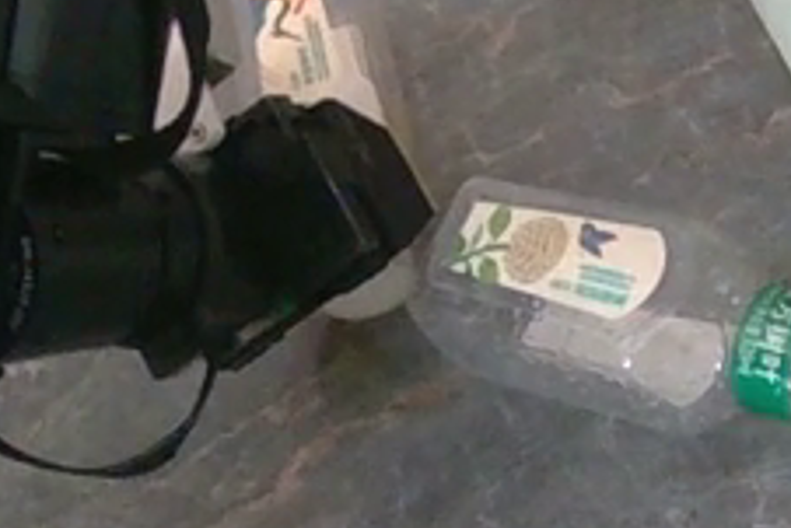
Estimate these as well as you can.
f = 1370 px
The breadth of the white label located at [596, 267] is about 28 mm.
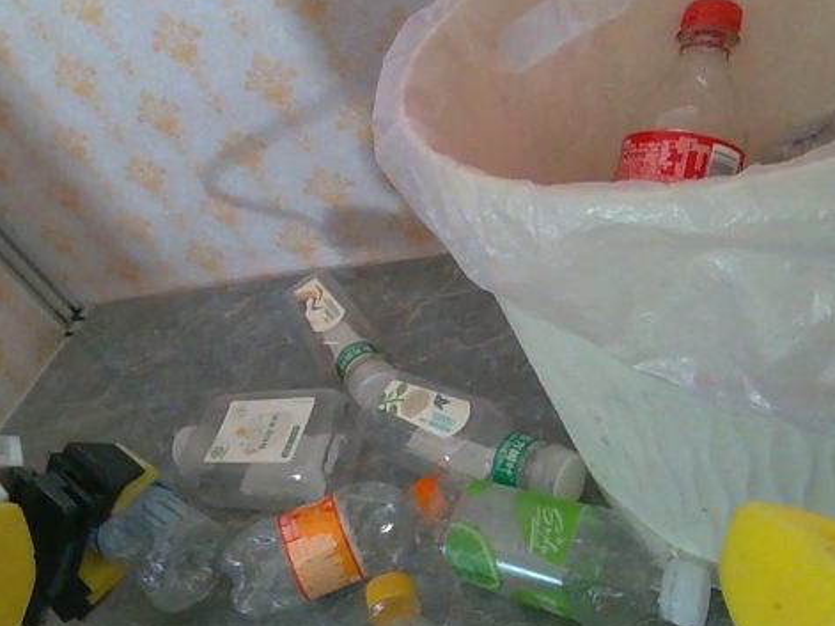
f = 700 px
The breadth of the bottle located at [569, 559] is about 61 mm.
